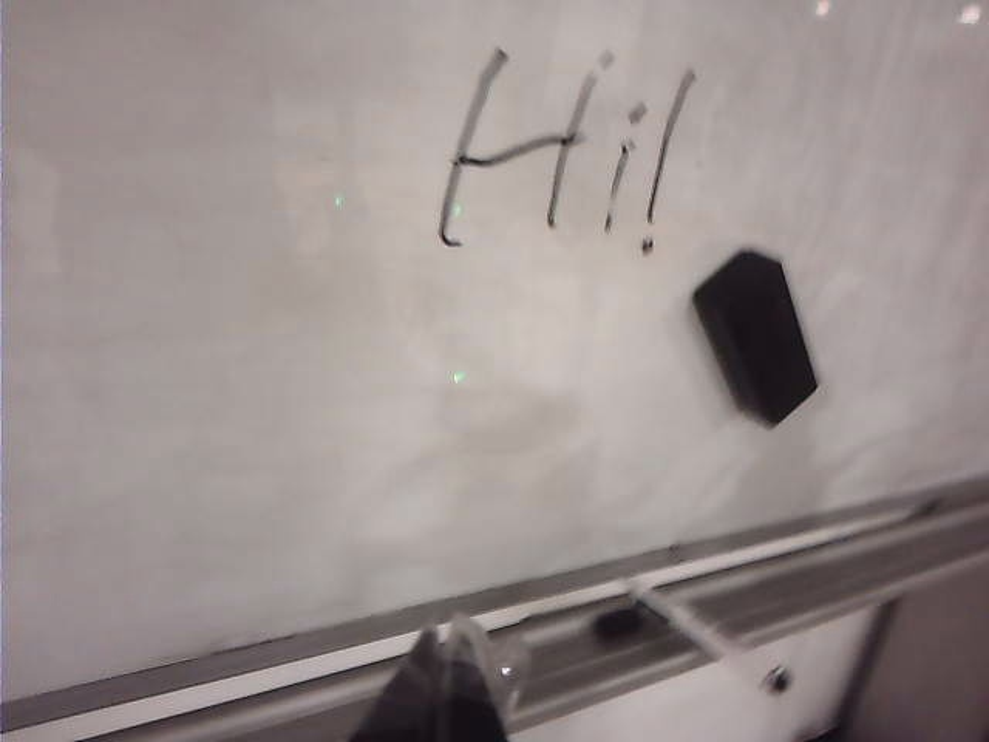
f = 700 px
Hey, how wide's the black magnetic whiteboard eraser?
2.3 in
Which one is deeper in the image, the silver ledge or the glossy whiteboard?
The silver ledge
From where this photo was taken, how far away is the black cap?
19.5 in
